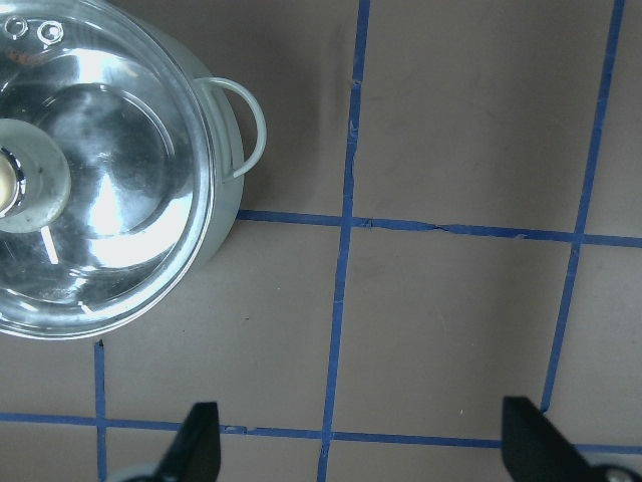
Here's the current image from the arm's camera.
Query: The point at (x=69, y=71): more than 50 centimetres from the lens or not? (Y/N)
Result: N
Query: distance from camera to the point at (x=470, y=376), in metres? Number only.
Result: 0.501
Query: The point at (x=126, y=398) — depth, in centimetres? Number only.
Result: 49.7
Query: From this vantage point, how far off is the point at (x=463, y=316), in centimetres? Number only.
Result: 48.8
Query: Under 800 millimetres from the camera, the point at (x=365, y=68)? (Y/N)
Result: Y
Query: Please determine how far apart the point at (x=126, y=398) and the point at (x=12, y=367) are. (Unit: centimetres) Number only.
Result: 12.3
